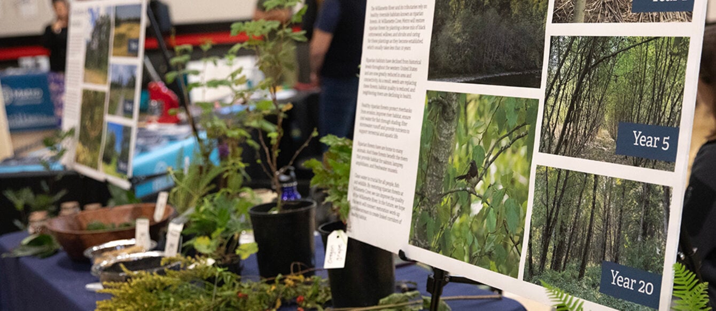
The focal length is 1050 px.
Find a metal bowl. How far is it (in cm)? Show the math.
Pixel: (131, 265)
Endpoints: (92, 272), (178, 262)
Size in the image = √((178 − 92)² + (272 − 262)²) = 87 px
Real size ≈ 19.0 cm
Depth = focal length × real size ÷ size in the image = 1050 × 19.0 ÷ 87 = 229.3 cm
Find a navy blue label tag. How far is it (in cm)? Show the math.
Pixel: (631, 284)
Endpoints: (601, 274), (660, 294)
Size in the image = √((660 − 601)² + (294 − 274)²) = 62 px
Real size ≈ 9.2 cm
Depth = focal length × real size ÷ size in the image = 1050 × 9.2 ÷ 62 = 155.8 cm
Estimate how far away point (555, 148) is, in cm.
161.5
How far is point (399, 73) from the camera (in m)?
1.853
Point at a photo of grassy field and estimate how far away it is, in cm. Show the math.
Pixel: (91, 128)
Endpoints: (87, 166), (94, 91)
Size in the image = √((94 − 87)² + (166 − 91)²) = 75 px
Real size ≈ 22.4 cm
Depth = focal length × real size ÷ size in the image = 1050 × 22.4 ÷ 75 = 313.6 cm
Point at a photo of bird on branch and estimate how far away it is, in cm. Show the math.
Pixel: (475, 178)
Endpoints: (471, 263), (477, 95)
Size in the image = √((477 − 471)² + (263 − 95)²) = 168 px
Real size ≈ 27.7 cm
Depth = focal length × real size ÷ size in the image = 1050 × 27.7 ÷ 168 = 173.1 cm
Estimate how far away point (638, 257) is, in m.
1.545
